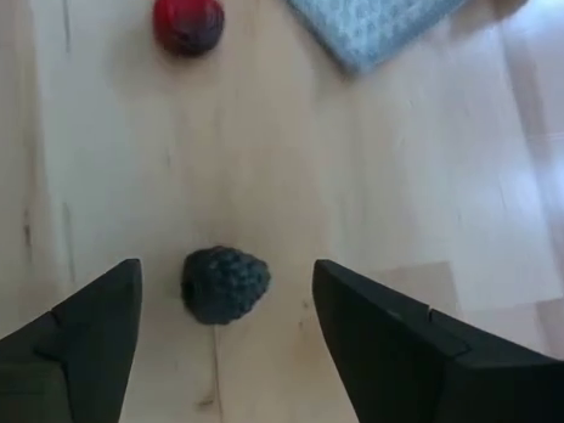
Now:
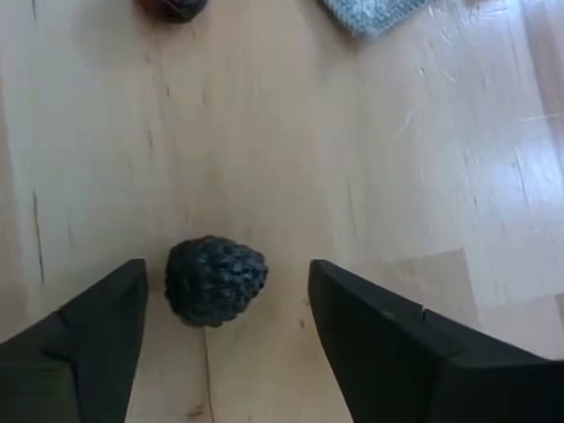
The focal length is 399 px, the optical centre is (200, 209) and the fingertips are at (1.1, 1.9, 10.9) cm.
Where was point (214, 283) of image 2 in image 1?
[223, 287]
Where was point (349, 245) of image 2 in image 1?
[344, 253]
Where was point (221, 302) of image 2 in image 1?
[229, 303]
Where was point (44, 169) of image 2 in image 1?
[75, 182]
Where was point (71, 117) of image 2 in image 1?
[100, 137]
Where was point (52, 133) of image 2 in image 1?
[84, 151]
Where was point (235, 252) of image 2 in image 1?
[242, 260]
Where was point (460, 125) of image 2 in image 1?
[446, 148]
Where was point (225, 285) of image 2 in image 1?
[233, 288]
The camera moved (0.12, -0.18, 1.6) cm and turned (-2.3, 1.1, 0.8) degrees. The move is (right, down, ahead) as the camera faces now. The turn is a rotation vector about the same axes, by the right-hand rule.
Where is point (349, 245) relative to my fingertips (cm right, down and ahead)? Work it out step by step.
In image 1: (344, 253)
Lens distortion: small
Corrected for the turn = (344, 253) rotated by (2.3, -1.1, -0.8) degrees = (335, 235)
Disparity in x = 335 − 349 = -14 px
Pixels from centre = 335 − 200 = 135 px
Depth = (focal length × move right − pixels from centre × move ahead) / disparity = (399 × 0.12 − 135 × 1.6) / (-14) = (47.88 − 216) / (-14) = -168.12 / (-14) = 12.0 cm
Right of the camera = (x − centre x) × depth / focal length = (349 − 200) × 12.0 / 399 = 4.5 cm
Down from the camera = (y − centre y) × depth / focal length = (245 − 209) × 12.0 / 399 = 1.1 cm
Offset = (right, down, depth) − fingertips = (4.5, 1.1, 12.0) − (1.1, 1.9, 10.9) = (3.4, -0.8, 1.1) cm
Between the fingers? maybe
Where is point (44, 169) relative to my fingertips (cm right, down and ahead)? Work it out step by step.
In image 1: (75, 182)
Lens distortion: small
Corrected for the turn = (75, 182) rotated by (2.3, -1.1, -0.8) degrees = (66, 167)
Disparity in x = 66 − 44 = 22 px
Pixels from centre = 66 − 200 = -134 px
Depth = (focal length × move right − pixels from centre × move ahead) / disparity = (399 × 0.12 − (-134) × 1.6) / 22 = (47.88 − (-214.4)) / 22 = 262.28 / 22 = 11.9 cm
Right of the camera = (x − centre x) × depth / focal length = (44 − 200) × 11.9 / 399 = -4.7 cm
Down from the camera = (y − centre y) × depth / focal length = (169 − 209) × 11.9 / 399 = -1.2 cm
Offset = (right, down, depth) − fingertips = (-4.7, -1.2, 11.9) − (1.1, 1.9, 10.9) = (-5.8, -3.1, 1.0) cm
Between the fingers? no
